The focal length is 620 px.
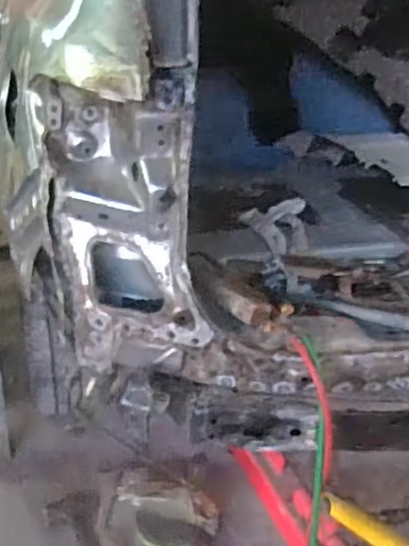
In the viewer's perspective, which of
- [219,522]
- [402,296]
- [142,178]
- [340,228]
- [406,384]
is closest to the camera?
[142,178]

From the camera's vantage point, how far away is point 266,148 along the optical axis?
212.9 cm

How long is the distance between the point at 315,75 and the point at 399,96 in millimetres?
263

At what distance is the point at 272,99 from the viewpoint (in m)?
2.142

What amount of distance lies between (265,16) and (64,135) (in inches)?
48.37

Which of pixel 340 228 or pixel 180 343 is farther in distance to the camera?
pixel 340 228

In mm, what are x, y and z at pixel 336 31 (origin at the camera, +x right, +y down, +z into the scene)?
(396, -733, 2086)

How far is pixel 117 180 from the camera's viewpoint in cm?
110.8

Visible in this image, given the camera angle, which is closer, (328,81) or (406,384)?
(406,384)

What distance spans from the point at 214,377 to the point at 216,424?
0.322 ft

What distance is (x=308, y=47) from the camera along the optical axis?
2.095m

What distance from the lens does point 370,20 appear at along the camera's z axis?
7.162 ft

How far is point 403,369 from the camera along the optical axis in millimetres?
1156

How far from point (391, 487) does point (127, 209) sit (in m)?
1.242

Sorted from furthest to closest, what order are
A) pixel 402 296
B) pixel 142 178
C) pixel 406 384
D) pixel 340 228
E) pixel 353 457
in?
1. pixel 353 457
2. pixel 340 228
3. pixel 402 296
4. pixel 406 384
5. pixel 142 178

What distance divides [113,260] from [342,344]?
1.510ft

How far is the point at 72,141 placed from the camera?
1119mm

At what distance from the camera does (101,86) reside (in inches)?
37.21

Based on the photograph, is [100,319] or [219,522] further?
[219,522]

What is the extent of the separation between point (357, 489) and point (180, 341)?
3.320 feet

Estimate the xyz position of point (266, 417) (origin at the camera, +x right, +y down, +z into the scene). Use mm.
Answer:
(114, 275, 1161)

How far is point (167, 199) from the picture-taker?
1044 mm

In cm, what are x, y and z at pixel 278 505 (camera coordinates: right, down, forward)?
(18.4, 59.7, 155.1)
